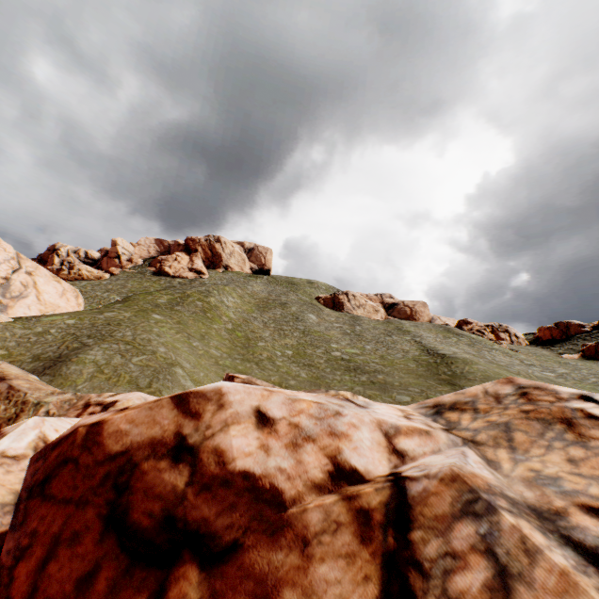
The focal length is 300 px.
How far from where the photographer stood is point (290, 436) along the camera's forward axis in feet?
14.9

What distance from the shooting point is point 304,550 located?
3.46m

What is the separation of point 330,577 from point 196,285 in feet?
223

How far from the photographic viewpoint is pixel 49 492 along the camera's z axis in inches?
158

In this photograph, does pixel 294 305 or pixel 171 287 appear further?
pixel 171 287

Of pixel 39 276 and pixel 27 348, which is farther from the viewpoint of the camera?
pixel 39 276

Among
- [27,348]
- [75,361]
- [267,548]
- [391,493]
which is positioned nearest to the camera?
[267,548]

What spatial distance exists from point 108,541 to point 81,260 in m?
94.6

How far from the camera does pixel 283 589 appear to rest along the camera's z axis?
10.6 feet

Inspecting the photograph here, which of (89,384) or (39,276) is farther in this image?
(39,276)

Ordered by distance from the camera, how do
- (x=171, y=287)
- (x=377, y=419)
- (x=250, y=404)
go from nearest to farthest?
(x=250, y=404) → (x=377, y=419) → (x=171, y=287)

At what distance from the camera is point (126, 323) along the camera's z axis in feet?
85.2

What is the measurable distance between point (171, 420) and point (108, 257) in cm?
8528

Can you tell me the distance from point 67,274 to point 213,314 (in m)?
40.0

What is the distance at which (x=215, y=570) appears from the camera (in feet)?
11.1

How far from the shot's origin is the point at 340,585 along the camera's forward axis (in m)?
3.25

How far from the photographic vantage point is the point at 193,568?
11.3 ft

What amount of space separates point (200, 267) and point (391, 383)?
6018cm

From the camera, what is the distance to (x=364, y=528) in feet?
11.7

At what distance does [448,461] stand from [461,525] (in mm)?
845

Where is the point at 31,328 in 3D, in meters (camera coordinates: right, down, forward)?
(-20.63, 2.24, 23.20)

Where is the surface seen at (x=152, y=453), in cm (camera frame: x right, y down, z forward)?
(-201, 211, 411)

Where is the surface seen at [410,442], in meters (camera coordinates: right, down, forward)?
(1.86, 2.40, 5.06)
